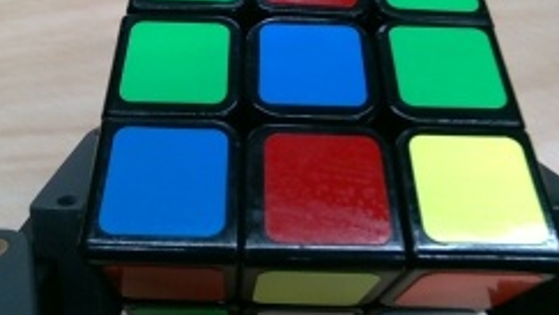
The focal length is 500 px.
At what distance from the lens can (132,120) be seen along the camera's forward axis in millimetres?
64

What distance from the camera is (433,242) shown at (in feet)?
0.196

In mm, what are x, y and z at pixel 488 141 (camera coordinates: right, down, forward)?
(27, -2, 68)

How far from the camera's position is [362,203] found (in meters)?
0.061

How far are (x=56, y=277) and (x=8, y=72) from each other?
9.1cm

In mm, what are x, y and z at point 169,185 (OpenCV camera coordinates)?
(-13, 3, 60)

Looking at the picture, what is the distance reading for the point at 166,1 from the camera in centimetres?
7.5

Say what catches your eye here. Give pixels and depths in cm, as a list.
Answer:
- cube [307,102]: 6.8 cm

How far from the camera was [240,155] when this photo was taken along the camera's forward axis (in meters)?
0.063

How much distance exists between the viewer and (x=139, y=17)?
0.073 metres

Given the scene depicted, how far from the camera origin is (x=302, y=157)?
64mm

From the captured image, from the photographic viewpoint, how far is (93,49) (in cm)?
14.2

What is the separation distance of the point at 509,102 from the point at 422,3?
2.2cm

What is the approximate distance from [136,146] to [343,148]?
26 mm

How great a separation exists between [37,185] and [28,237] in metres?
0.057

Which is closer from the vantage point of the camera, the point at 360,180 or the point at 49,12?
the point at 360,180

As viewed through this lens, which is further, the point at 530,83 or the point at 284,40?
the point at 530,83
